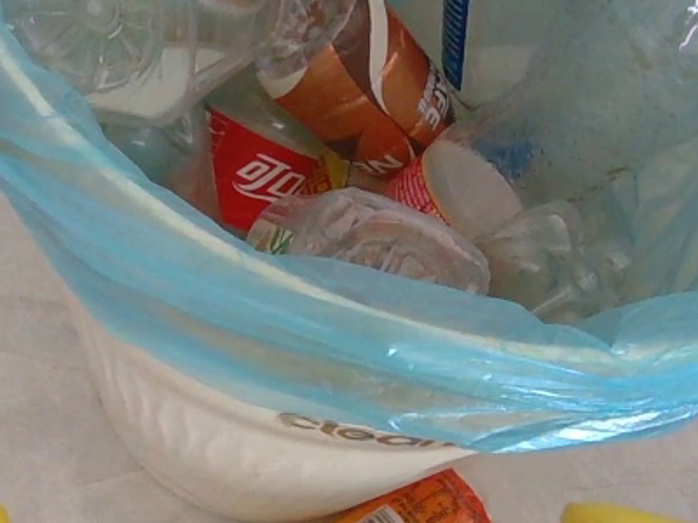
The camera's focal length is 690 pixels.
The distance from the surface at [494, 495] to the surface at [301, 14] is 30.7 centimetres.
Depth comparison of the surface at [670, 218] and the surface at [299, 131]: the farther is the surface at [299, 131].
The surface at [637, 159] appears at a camera distance of 27.6 centimetres.
The distance from the camera to the surface at [494, 495] is 42.7 centimetres.
Measured from the camera, the surface at [297, 84] is 26.7 centimetres away.
The depth of the surface at [583, 482] is 44.9 centimetres.
